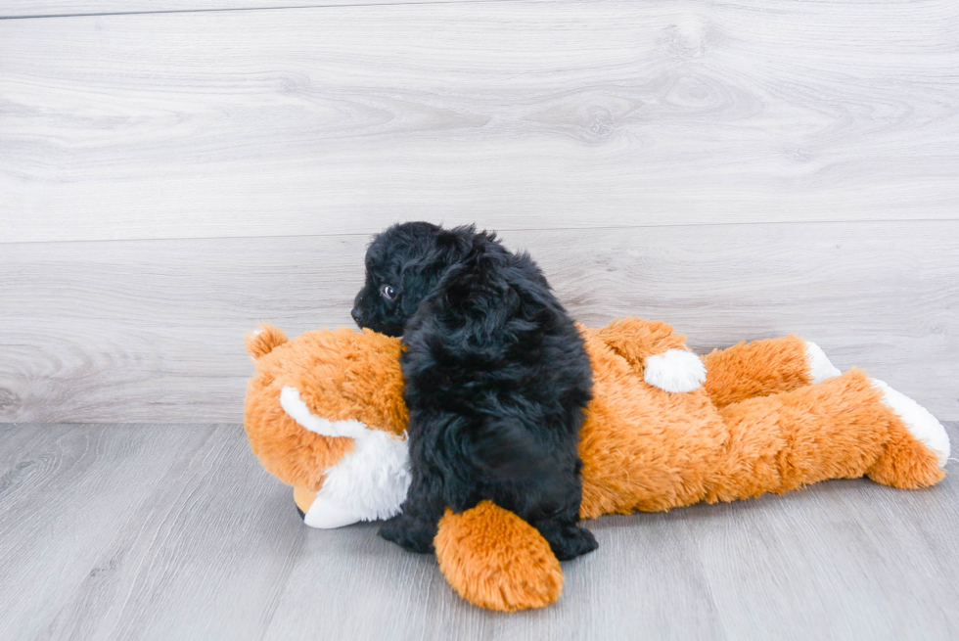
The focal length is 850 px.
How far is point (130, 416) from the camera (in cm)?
93.1
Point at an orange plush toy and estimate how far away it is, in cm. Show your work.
Location: (622, 440)
Edge pixels: (251, 445), (940, 431)
Size in pixels = √((940 − 251)² + (445 − 431)²) = 689 px
True size ≈ 56.0 cm
Depth = focal length × true size / size in pixels = 850 × 56.0 / 689 = 69.1 cm
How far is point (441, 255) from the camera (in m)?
0.659
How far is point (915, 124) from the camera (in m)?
0.774
